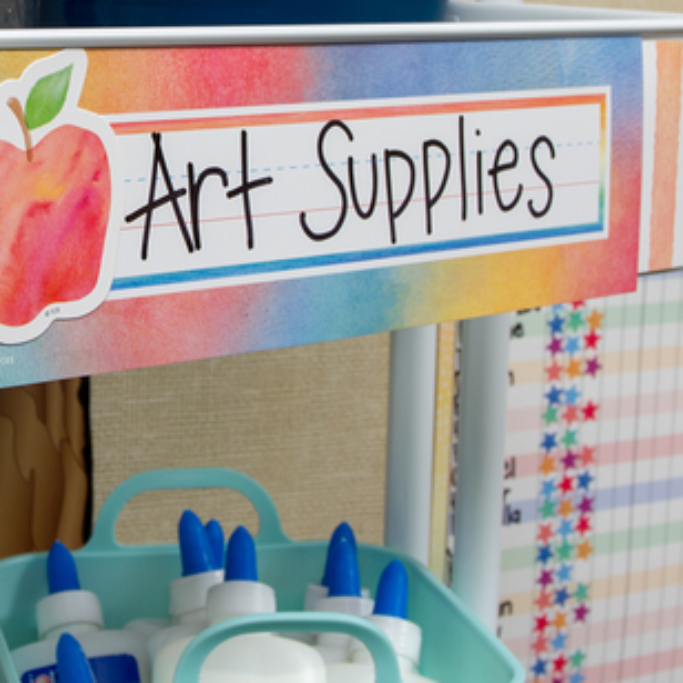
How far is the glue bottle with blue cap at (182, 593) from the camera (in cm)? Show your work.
Opposite edges: (212, 528), (153, 660)
Real size ≈ 7.5 cm
Size in the image = √((212 − 153)² + (660 − 528)²) = 145 px
Focal length ≈ 1640 px
Depth = focal length × real size / size in the image = 1640 × 7.5 / 145 = 84.8 cm
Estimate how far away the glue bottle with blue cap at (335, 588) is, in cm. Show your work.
Opposite edges: (335, 528), (369, 664)
Real size ≈ 7.3 cm
Size in the image = √((369 − 335)² + (664 − 528)²) = 140 px
Depth = focal length × real size / size in the image = 1640 × 7.3 / 140 = 85.5 cm
